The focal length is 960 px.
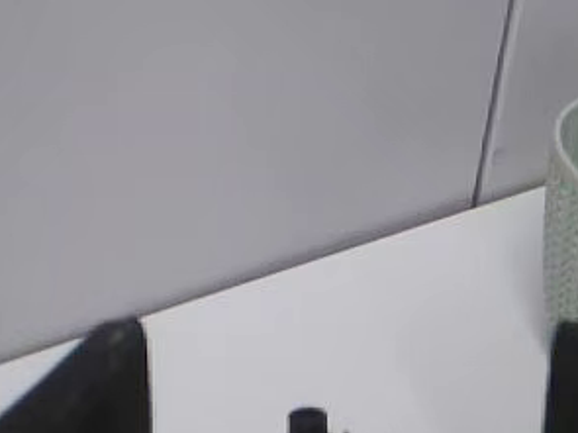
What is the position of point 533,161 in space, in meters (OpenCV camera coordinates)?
(0.109, -0.024, 0.424)

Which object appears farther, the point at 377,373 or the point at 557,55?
the point at 557,55

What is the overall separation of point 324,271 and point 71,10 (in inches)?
5.96

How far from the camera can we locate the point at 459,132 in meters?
0.39

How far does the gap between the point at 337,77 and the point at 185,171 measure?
63 mm

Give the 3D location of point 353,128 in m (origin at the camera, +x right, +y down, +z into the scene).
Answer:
(0.024, -0.033, 0.360)

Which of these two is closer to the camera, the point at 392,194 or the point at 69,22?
the point at 69,22

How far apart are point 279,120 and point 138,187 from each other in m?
0.06

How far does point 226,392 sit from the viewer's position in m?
0.33

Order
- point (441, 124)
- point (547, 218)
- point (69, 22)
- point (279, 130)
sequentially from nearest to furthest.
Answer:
point (69, 22)
point (547, 218)
point (279, 130)
point (441, 124)

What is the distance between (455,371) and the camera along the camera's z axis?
348mm

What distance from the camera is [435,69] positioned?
362mm

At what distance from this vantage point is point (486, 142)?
403 millimetres

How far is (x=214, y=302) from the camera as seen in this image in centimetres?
36.5

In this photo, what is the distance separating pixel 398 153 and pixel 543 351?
0.09m

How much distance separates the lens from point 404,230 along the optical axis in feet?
1.35

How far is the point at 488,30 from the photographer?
36.1 cm

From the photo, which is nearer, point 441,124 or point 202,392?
point 202,392

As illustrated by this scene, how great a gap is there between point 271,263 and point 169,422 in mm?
83

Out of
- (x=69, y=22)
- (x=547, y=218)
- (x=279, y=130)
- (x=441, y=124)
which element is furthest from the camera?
(x=441, y=124)

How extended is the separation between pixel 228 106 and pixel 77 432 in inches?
9.41

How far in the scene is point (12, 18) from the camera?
0.890ft

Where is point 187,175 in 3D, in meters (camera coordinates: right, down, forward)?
(-0.035, -0.014, 0.336)
